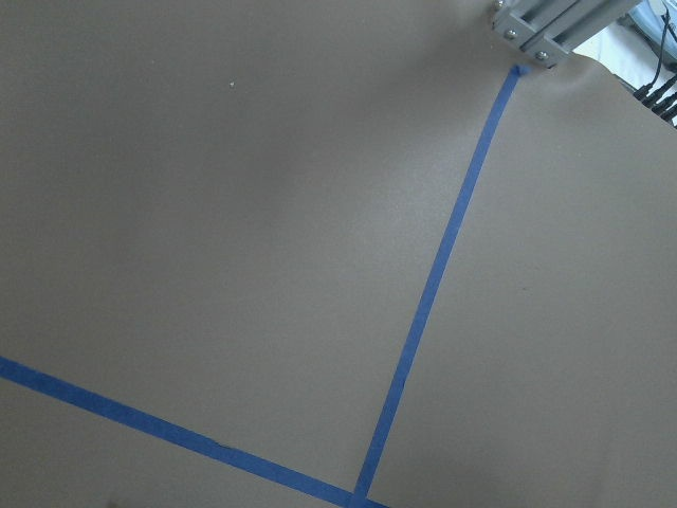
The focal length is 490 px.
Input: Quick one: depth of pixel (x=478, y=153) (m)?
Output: Approximately 0.384 m.
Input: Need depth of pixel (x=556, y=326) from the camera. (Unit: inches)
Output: Approximately 15.2 in.
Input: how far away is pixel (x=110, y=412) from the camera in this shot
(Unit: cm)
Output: Approximately 28.6 cm.
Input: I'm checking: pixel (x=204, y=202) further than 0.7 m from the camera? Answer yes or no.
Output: No.
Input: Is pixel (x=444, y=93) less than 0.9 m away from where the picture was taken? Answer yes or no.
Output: Yes.
